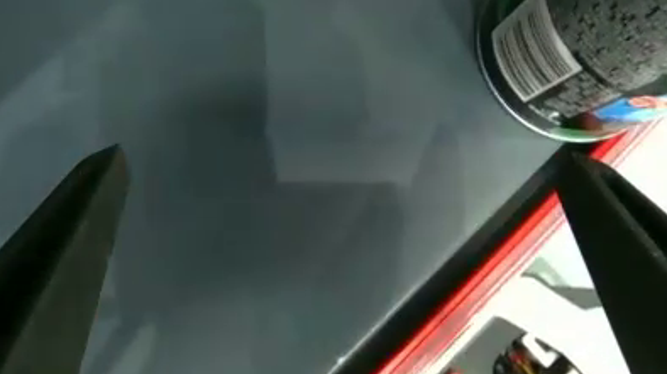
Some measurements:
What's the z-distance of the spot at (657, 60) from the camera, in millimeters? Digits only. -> 127
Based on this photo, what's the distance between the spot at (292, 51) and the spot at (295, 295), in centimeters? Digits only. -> 7.9
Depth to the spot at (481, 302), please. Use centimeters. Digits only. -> 17.7
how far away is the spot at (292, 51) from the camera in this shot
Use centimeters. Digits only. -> 18.1
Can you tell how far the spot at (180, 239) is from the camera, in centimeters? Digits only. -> 17.0
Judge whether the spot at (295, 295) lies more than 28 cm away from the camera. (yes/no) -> No.
